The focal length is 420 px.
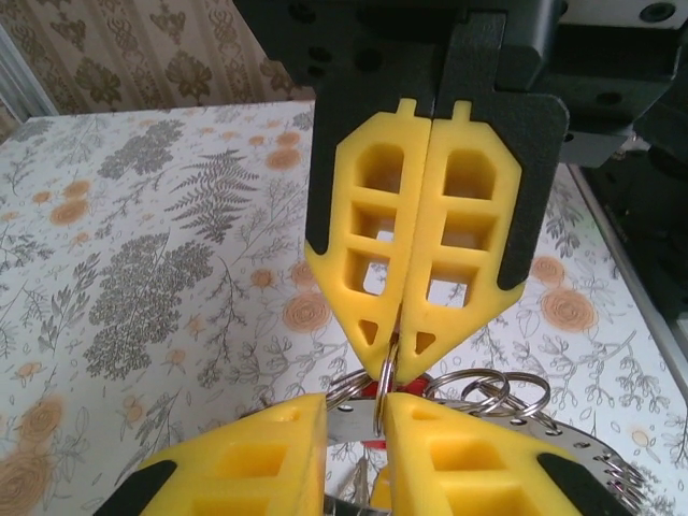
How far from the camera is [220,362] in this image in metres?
0.314

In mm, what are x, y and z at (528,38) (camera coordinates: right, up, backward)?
(35, 43, -80)

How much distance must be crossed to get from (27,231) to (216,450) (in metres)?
0.487

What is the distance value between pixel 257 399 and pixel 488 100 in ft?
0.860

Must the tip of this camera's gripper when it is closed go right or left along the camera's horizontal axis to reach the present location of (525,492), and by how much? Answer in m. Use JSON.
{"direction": "right", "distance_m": 0.022}

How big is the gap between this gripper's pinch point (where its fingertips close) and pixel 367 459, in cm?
18.8

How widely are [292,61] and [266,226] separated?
0.997ft

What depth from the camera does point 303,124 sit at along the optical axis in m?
0.531

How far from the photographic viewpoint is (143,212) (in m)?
0.440

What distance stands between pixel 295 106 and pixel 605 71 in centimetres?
50.7

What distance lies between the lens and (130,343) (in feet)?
1.087

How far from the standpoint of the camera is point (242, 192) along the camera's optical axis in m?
0.448

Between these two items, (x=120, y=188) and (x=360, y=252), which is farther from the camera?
(x=120, y=188)

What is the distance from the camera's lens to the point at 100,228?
16.87 inches

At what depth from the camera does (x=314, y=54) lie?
0.355 feet

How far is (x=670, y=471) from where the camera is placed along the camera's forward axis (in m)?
0.242

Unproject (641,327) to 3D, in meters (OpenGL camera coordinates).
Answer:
(0.216, -0.050, -0.304)

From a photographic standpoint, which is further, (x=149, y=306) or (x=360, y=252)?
(x=149, y=306)

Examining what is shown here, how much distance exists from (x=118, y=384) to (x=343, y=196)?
29.1 centimetres

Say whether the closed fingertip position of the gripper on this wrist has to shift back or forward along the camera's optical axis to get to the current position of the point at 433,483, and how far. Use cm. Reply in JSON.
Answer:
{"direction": "back", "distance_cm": 3.6}

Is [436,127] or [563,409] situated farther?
[563,409]

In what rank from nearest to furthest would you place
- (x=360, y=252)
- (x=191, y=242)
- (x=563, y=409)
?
(x=360, y=252)
(x=563, y=409)
(x=191, y=242)

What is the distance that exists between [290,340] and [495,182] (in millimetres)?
258

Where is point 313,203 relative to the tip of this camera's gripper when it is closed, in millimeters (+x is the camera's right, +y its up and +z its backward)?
(-10, 47, -6)

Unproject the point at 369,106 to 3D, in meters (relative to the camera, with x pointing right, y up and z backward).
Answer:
(0.005, 0.034, -0.092)

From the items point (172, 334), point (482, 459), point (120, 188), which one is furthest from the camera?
point (120, 188)

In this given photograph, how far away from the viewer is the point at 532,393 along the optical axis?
0.279 meters
